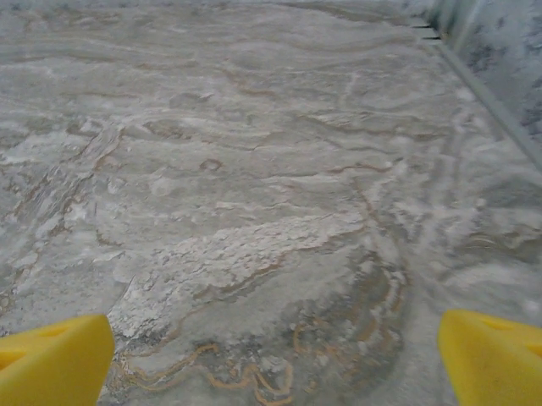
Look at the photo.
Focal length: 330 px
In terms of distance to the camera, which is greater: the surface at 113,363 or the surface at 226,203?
The surface at 226,203.
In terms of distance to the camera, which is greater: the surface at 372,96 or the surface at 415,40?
The surface at 415,40.
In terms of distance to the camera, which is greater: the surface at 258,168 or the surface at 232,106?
The surface at 232,106.
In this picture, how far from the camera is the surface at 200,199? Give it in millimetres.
Approx. 209 millimeters.
